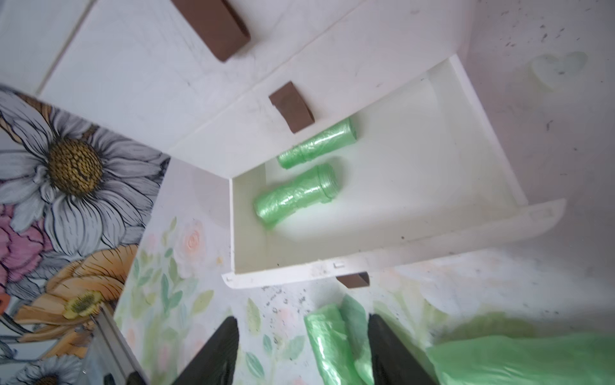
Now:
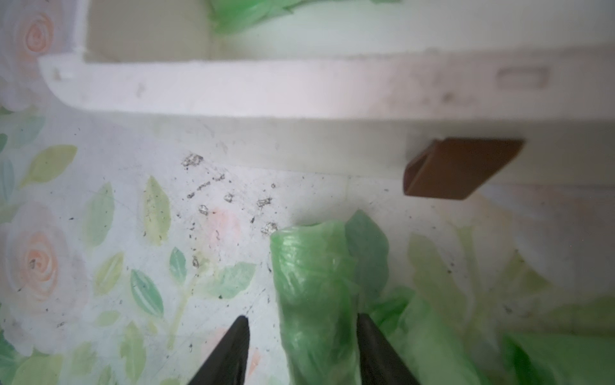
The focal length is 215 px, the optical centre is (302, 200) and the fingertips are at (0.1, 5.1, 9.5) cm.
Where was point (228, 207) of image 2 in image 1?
[286, 306]
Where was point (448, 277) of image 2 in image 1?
[397, 321]
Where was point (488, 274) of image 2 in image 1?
[416, 315]
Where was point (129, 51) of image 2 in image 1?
[245, 262]
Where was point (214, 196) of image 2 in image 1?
[278, 302]
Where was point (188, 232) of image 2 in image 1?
[269, 324]
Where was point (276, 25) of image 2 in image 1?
[290, 218]
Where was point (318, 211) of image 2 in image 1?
[327, 298]
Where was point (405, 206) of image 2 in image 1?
[366, 287]
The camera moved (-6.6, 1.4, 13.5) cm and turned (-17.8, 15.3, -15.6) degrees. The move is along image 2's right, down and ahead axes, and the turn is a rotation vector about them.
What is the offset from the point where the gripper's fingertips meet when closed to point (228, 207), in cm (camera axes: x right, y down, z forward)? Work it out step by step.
Match in image 1: (286, 306)
Lens distortion: small, but non-square pixels can throw off triangulation
Estimated depth ~ 13.6 cm
Right of the camera = (x - centre x) * depth / focal length = (228 - 302) * 13.6 / 215 = -4.7 cm
Down from the camera = (y - centre y) * depth / focal length = (207 - 200) * 13.6 / 215 = 0.4 cm
Offset = (right, down, depth) - fingertips = (-4.7, 0.4, 13.6) - (0.1, 5.1, 9.5) = (-4.8, -4.7, 4.1) cm
Between the fingers? no
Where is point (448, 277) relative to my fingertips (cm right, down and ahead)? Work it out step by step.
Match in image 1: (397, 321)
Lens distortion: small
Corrected for the turn = (397, 321) rotated by (17.8, -15.3, 15.6) degrees = (307, 250)
Shift in x = 307 - 448 = -141 px
Pixels from centre = 307 - 302 = 5 px
Depth = (focal length * move right - pixels from centre * move ahead) / shift = (215 * (-6.6) - 5 * 13.5) / (-141) = (-1419 - 67.5) / (-141) = -1486.5 / (-141) = 10.5 cm
Right of the camera ~ 7.1 cm
Down from the camera ~ 3.5 cm
Offset = (right, down, depth) - fingertips = (7.1, 3.5, 10.5) - (0.1, 5.1, 9.5) = (7.0, -1.6, 1.0) cm
Between the fingers? no
